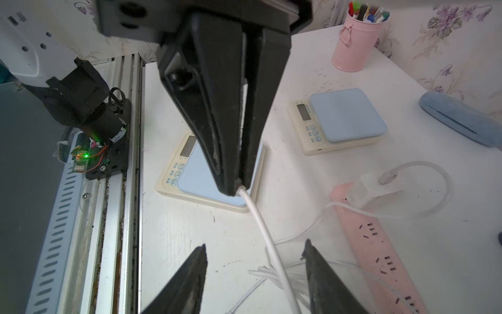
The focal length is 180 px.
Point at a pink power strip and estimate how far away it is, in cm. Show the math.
Position in the image: (379, 259)
Opposite edges: (363, 269), (395, 251)
Size in pixels = sqrt((395 - 363)^2 + (269 - 251)^2) = 37 px
Actual size: about 5.1 cm
Depth = focal length * actual size / size in pixels = 180 * 5.1 / 37 = 24.8 cm
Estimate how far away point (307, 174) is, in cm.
33.8
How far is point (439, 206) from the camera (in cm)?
30.3
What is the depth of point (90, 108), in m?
0.294
